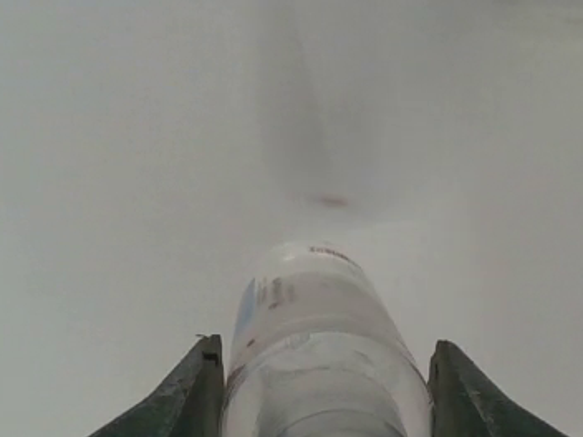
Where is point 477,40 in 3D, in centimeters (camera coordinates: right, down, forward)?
(6.4, -6.0, 24.4)

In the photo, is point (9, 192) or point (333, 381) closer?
point (333, 381)

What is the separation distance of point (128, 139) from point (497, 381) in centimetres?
16.4

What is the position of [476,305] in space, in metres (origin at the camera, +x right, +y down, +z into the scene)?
(0.068, 0.032, 0.256)

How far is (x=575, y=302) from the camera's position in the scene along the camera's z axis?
0.249 m

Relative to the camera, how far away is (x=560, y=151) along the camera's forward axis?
0.243 meters

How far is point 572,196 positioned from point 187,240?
14.1 cm

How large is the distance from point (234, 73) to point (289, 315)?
0.139 meters

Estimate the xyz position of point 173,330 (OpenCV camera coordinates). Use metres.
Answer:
(-0.045, 0.044, 0.278)

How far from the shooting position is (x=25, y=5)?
0.895ft

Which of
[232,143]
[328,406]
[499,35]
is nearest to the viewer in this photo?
[328,406]

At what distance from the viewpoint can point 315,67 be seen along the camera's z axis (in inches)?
10.06

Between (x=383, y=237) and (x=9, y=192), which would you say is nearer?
(x=383, y=237)

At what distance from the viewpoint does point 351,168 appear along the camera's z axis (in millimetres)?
258

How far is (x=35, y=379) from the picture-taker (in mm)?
292

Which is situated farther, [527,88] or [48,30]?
[48,30]

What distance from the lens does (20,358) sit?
0.957ft

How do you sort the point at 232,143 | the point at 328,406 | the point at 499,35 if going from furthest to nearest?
the point at 232,143 → the point at 499,35 → the point at 328,406

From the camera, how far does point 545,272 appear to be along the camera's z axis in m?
0.249

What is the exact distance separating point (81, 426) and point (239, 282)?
91 mm

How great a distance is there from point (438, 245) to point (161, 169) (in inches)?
4.16

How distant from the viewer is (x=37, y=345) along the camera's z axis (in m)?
0.290

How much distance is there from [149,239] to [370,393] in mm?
173
